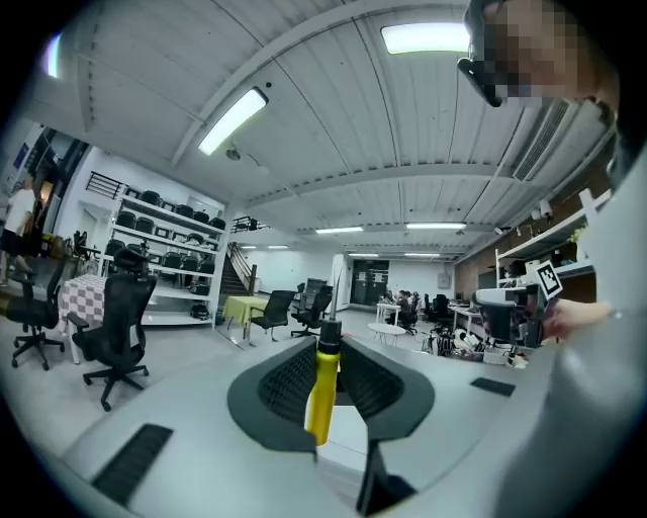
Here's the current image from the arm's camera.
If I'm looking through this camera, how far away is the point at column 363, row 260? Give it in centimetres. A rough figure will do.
Somewhere near 600 centimetres.
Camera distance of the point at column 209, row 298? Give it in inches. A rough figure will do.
Somewhere near 97 inches.
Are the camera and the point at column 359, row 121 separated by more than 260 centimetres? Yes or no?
no
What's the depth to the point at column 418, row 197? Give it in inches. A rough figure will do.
It's roughly 102 inches from the lens.
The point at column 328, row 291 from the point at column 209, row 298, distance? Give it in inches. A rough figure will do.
Roughly 89 inches in a straight line.
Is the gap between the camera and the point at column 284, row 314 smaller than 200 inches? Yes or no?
yes
